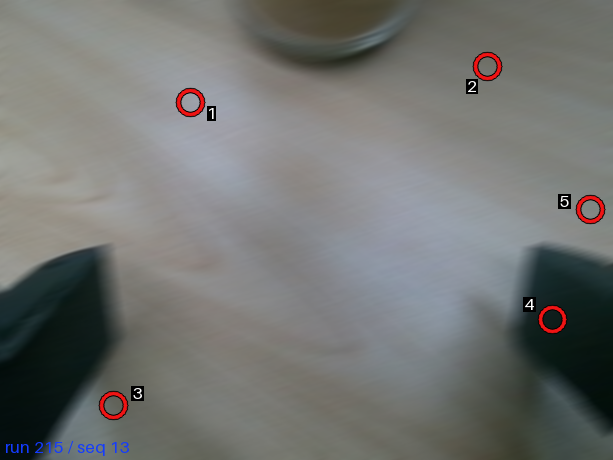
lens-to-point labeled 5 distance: 12.8cm.
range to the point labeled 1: 13.9cm.
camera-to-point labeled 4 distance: 8.1cm.
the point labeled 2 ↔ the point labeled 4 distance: 10.4cm.
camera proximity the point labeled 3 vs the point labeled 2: The point labeled 3.
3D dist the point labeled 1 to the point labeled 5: 12.8cm.
